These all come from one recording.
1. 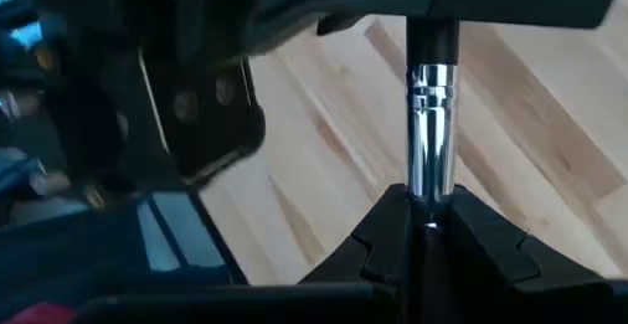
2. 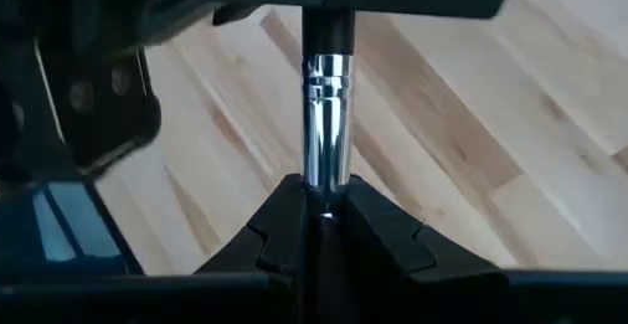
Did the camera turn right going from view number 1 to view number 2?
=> yes
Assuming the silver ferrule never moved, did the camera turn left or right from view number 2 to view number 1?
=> left
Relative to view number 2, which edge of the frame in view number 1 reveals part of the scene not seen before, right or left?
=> left
